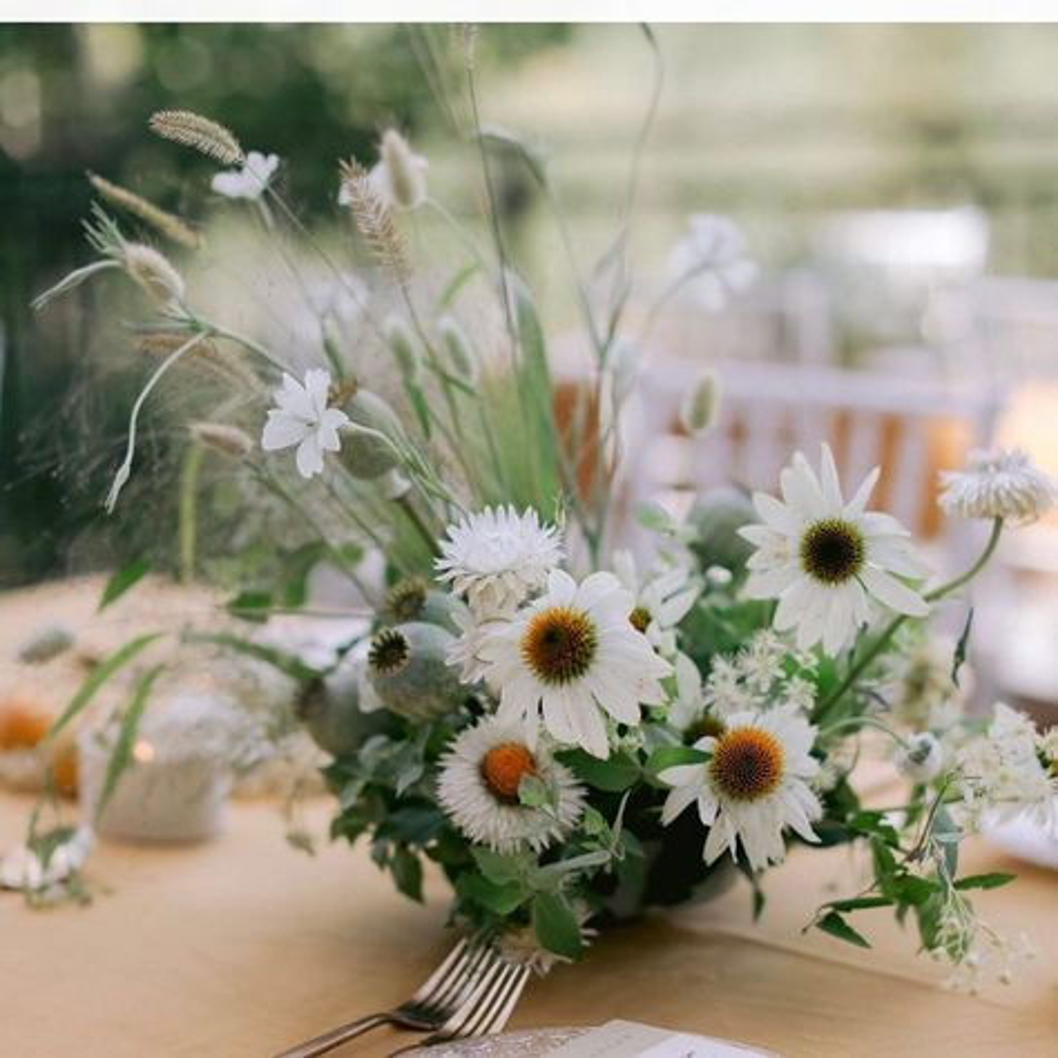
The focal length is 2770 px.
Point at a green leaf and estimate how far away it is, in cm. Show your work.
Position in the image: (126, 737)
Edge pixels: (97, 818), (155, 666)
Size in pixels = sqrt((155 - 97)^2 + (818 - 666)^2) = 163 px
Real size: about 8.0 cm
Distance = focal length * real size / size in pixels = 2770 * 8.0 / 163 = 136.0 cm
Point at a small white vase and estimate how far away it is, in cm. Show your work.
Position in the image: (155, 795)
Edge pixels: (81, 786), (226, 804)
Size in pixels = sqrt((226 - 81)^2 + (804 - 786)^2) = 146 px
Real size: about 7.8 cm
Distance = focal length * real size / size in pixels = 2770 * 7.8 / 146 = 148.0 cm
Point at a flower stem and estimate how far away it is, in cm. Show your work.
Position in the image: (902, 617)
Edge pixels: (815, 717), (1001, 532)
Size in pixels = sqrt((1001 - 815)^2 + (717 - 532)^2) = 262 px
Real size: about 11.9 cm
Distance = focal length * real size / size in pixels = 2770 * 11.9 / 262 = 125.8 cm
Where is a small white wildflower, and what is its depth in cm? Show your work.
Position in the image: (304, 422)
Edge pixels: (302, 476), (306, 371)
Size in pixels = sqrt((306 - 302)^2 + (476 - 371)^2) = 105 px
Real size: about 4.4 cm
Distance = focal length * real size / size in pixels = 2770 * 4.4 / 105 = 116.1 cm
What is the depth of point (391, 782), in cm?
126.9
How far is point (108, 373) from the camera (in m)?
1.32
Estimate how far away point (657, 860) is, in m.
1.29
